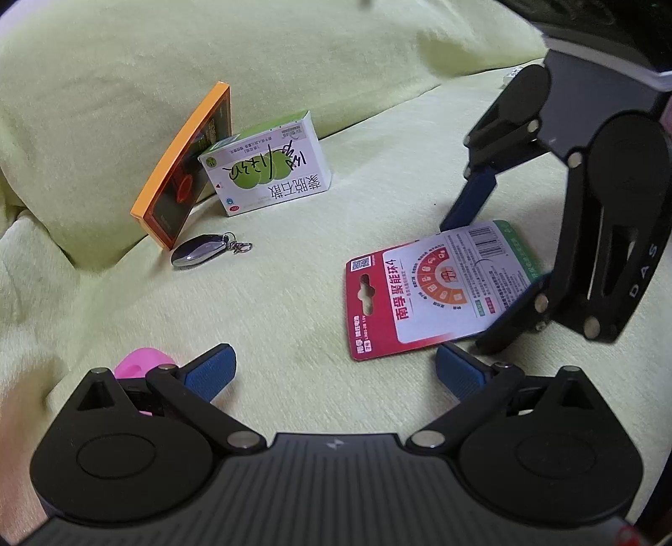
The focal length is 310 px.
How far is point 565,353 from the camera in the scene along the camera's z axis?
12.5 centimetres

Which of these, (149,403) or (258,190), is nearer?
(149,403)

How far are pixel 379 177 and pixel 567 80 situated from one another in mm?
217

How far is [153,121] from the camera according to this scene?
319 millimetres

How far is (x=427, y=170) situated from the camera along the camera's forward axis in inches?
11.37

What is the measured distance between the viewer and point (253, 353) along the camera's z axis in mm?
184

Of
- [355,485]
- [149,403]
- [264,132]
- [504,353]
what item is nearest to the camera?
[355,485]

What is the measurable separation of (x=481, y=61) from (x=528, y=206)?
0.653 m

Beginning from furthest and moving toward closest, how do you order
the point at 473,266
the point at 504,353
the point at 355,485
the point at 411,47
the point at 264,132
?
the point at 411,47 → the point at 264,132 → the point at 473,266 → the point at 504,353 → the point at 355,485

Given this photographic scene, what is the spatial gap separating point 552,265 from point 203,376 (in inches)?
7.88

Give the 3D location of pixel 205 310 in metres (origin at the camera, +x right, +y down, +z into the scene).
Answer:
(-0.102, 0.028, 0.225)

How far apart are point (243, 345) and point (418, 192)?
190 millimetres

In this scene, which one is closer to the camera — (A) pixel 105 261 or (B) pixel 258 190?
(B) pixel 258 190

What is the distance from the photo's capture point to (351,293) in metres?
0.187

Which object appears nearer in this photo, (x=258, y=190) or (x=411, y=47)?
(x=258, y=190)

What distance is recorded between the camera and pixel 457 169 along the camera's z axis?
10.80 inches

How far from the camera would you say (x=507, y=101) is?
5.78 inches

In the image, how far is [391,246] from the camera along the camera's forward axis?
0.219m

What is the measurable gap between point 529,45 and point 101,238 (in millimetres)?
1149

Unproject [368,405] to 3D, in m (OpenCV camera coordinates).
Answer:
(0.015, 0.063, 0.141)

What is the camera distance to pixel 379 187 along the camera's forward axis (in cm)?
28.8

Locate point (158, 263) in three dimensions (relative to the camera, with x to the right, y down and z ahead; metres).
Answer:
(-0.205, -0.012, 0.317)

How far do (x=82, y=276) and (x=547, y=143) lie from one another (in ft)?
1.933
